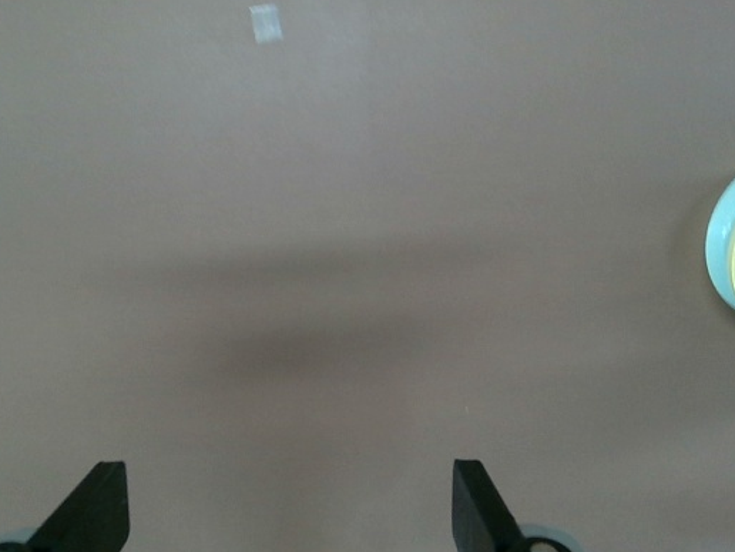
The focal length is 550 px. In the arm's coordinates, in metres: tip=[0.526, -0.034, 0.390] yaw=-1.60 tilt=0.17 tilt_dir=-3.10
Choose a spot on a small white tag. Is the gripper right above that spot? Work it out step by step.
Small white tag: pixel (265, 16)
Going straight down, the gripper lands at: (309, 225)
Error right in the picture: about -0.035 m
Error up in the picture: about 0.194 m
Picture right, in the arm's axes = (cos(yaw), sin(yaw)) = (cos(-1.60), sin(-1.60)) = (-0.029, -1.000)
Picture up, in the arm's axes = (-sin(yaw), cos(yaw)) = (1.000, -0.029)
Move = error right * picture right + error up * picture up = -0.035 * (-0.029, -1.000) + 0.194 * (1.000, -0.029) = (0.195, 0.029) m
Target = tip + move = (0.526, -0.034) + (0.195, 0.029) = (0.721, -0.005) m
Distance to move = sqrt(0.195^2 + 0.029^2) = 0.197 m
Lined up (within 0.02 m)? 0.197 >= 0.02, so no
